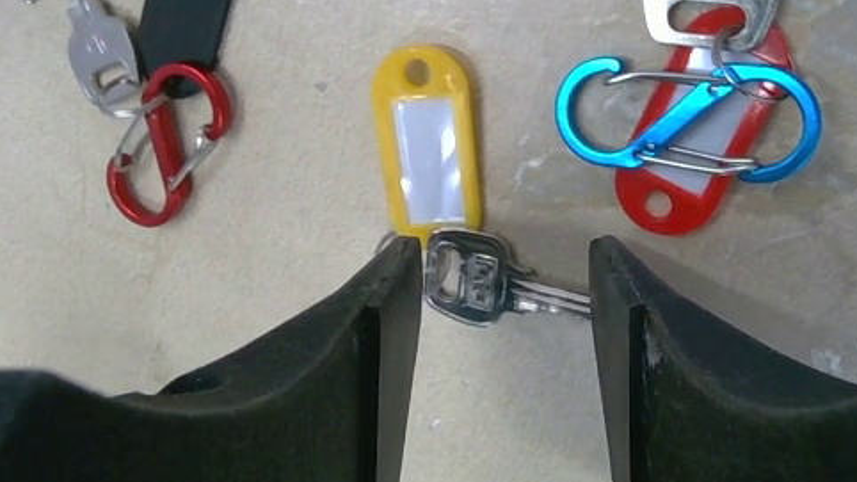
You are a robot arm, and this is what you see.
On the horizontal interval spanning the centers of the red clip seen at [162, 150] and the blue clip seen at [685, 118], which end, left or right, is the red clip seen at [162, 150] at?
left
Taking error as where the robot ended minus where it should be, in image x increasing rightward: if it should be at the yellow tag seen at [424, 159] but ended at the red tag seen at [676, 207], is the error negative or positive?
positive
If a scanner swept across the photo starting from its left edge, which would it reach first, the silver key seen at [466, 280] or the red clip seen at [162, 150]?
the red clip
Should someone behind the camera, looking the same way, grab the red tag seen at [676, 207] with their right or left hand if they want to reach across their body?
left
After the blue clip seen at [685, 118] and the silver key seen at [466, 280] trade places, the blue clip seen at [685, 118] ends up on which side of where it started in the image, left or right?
left
